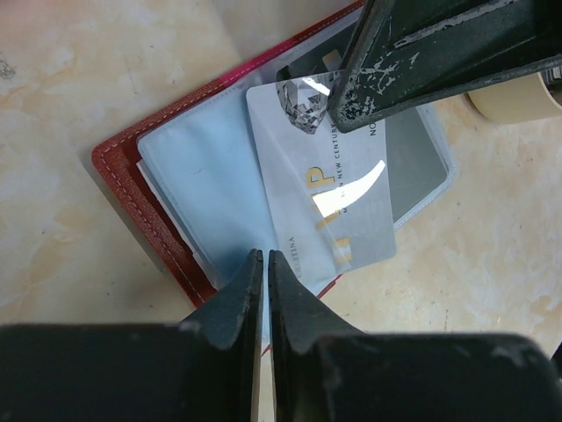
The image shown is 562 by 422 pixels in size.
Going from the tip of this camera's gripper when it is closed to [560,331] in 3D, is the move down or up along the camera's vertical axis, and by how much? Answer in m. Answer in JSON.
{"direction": "down", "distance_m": 0.073}

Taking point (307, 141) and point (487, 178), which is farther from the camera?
point (487, 178)

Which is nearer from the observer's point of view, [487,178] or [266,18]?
[266,18]

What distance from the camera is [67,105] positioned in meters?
0.124

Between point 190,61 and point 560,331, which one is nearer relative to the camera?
point 190,61

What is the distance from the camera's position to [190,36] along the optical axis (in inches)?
5.79

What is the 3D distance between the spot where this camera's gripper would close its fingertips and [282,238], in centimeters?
1.3

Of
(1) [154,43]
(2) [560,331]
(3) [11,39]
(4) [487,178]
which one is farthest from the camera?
(2) [560,331]

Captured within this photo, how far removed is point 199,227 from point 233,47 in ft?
0.253

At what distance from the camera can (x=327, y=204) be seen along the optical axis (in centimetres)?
16.5

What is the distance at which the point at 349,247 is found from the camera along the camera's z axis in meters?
0.173

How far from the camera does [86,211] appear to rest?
0.127m

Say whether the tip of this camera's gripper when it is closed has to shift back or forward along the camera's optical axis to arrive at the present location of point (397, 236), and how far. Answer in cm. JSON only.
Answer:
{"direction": "forward", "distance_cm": 5.7}

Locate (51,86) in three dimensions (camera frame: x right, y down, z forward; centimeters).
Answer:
(-7.6, -4.1, 12.2)

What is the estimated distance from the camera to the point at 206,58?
0.493ft

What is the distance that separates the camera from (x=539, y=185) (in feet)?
0.936

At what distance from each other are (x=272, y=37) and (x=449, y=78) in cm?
7.7

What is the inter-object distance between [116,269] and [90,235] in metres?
0.015

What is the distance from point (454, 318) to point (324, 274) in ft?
0.370

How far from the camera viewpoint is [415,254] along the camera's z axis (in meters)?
0.214

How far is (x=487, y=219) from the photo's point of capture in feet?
0.821

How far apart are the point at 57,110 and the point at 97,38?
0.029 m

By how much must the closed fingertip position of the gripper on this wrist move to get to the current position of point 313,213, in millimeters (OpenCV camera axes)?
(20, -18, 14)

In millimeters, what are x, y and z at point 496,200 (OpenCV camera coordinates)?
(142, -7, 255)

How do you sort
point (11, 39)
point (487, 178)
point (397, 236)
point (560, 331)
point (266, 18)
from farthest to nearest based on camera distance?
point (560, 331), point (487, 178), point (397, 236), point (266, 18), point (11, 39)

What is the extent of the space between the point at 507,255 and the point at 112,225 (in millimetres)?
250

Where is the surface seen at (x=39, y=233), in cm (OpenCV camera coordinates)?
(-7.9, 0.7, 12.0)
